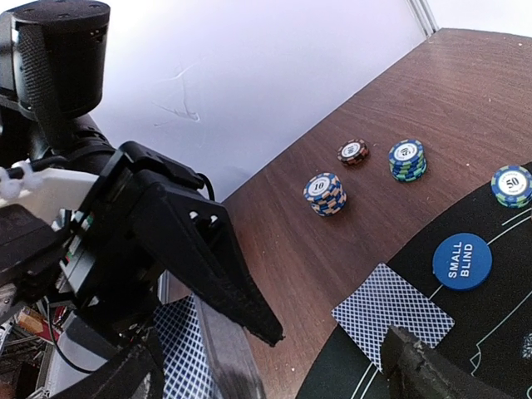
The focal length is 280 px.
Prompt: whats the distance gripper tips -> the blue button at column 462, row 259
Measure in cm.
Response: 16.6 centimeters

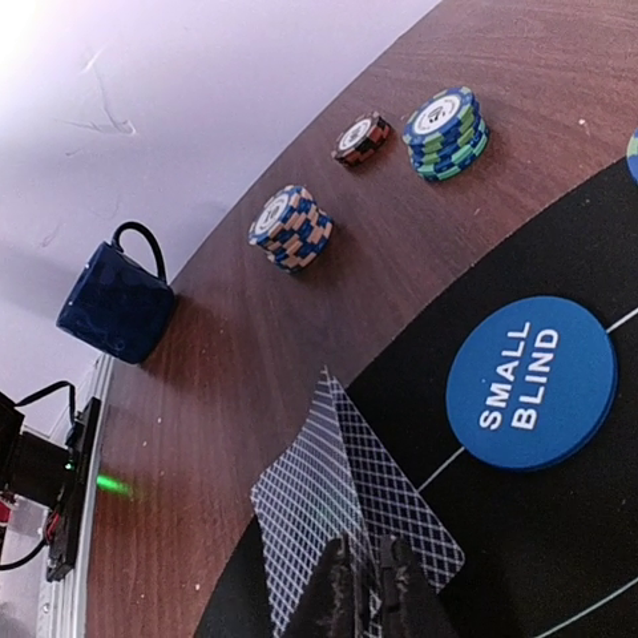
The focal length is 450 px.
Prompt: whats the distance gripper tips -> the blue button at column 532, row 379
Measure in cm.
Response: 5.9 centimeters

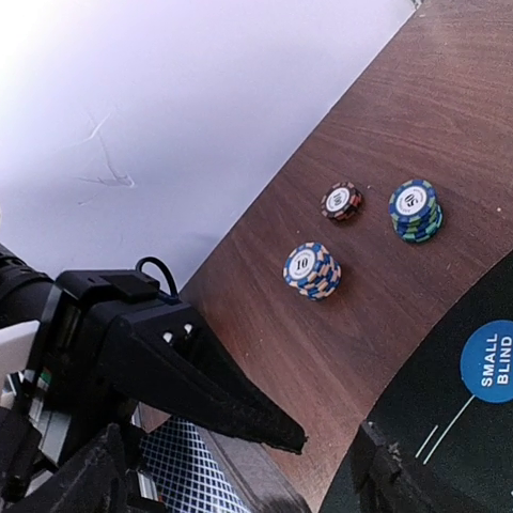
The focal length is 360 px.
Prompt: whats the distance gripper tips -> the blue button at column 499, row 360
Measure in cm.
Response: 16.3 centimeters

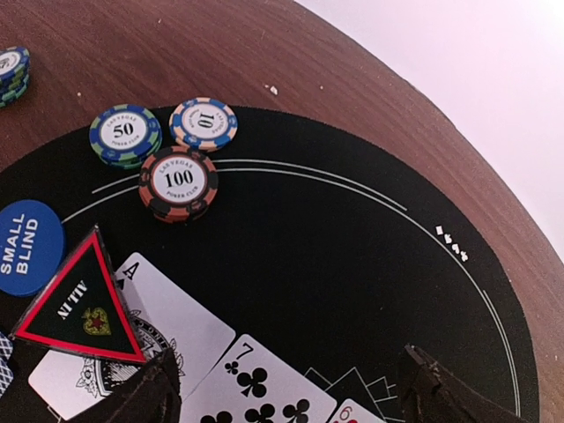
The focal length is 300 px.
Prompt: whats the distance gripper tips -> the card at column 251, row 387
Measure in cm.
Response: 4.2 centimeters

